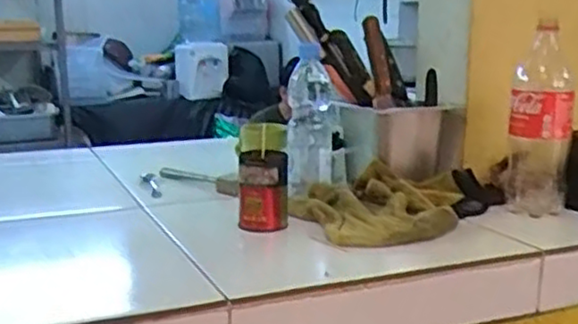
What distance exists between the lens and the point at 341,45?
112.4cm

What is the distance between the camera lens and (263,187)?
2.949 ft

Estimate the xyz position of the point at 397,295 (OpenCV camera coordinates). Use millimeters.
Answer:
(119, 147, 771)

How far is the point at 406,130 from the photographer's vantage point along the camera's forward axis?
104.2 cm

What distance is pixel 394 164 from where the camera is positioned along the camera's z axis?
105.7 cm

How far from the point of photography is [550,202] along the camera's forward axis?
0.984m

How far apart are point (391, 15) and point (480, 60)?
1677mm

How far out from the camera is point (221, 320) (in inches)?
27.18

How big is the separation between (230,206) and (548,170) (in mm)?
459

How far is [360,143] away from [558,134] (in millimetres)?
279

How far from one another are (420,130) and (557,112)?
7.73 inches

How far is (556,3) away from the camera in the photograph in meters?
1.086

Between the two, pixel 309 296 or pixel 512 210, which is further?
pixel 512 210

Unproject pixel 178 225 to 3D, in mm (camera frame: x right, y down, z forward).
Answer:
(-166, 95, 1040)

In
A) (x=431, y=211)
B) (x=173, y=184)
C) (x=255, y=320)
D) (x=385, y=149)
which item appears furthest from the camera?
(x=173, y=184)

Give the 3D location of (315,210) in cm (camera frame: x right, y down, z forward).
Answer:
(3.6, 6.4, 93.4)

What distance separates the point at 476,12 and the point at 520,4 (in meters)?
0.076

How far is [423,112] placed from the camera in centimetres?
104.1

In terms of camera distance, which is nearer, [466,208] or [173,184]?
[466,208]

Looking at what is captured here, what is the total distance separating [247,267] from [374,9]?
196.5 cm

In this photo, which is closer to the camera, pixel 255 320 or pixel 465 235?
pixel 255 320

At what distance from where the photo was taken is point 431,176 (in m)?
1.073

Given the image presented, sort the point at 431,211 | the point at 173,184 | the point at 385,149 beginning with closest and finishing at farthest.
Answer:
the point at 431,211 → the point at 385,149 → the point at 173,184
